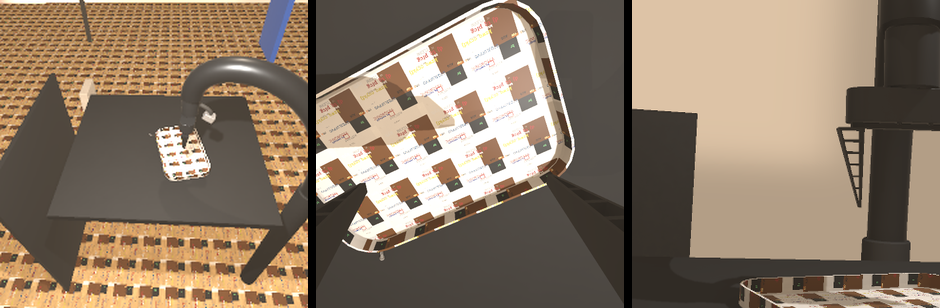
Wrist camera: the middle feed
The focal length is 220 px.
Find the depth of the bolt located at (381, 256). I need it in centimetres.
27.9
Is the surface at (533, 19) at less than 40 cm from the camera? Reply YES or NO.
YES.
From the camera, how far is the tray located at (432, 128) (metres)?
0.221
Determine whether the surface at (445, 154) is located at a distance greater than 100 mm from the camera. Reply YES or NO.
YES.
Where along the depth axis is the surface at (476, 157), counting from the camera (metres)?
0.239
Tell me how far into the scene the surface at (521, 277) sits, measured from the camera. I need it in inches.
13.0
